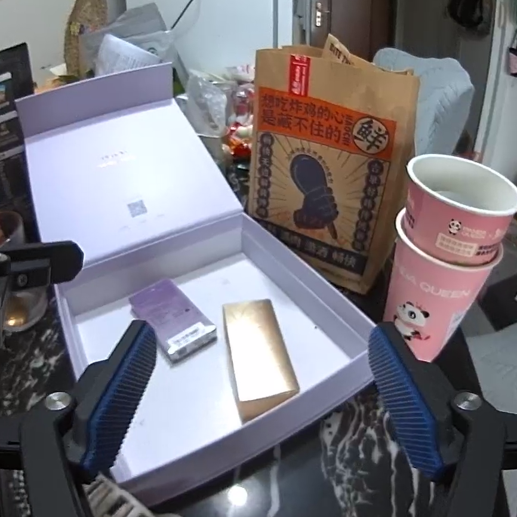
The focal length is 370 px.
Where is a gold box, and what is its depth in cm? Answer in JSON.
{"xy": [262, 370], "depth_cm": 26.0}
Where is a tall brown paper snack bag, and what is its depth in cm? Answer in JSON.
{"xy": [331, 154], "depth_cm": 33.1}
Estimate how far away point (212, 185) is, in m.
0.42
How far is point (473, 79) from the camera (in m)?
1.78
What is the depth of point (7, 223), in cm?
32.9
